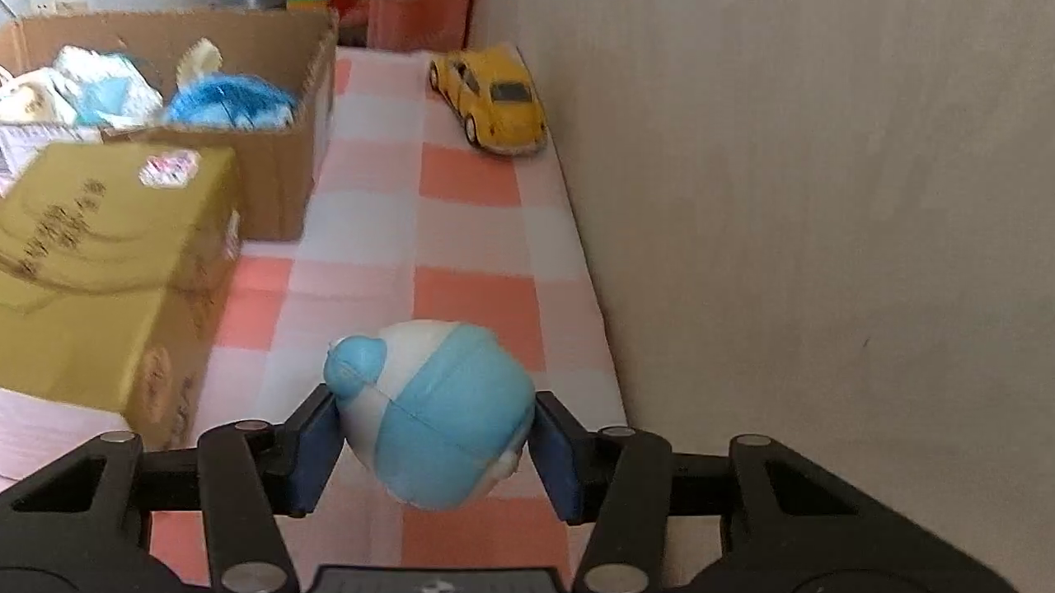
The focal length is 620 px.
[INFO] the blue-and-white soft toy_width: 4.1 centimetres
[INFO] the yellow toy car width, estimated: 5.1 centimetres
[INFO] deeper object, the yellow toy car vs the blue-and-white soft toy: the yellow toy car
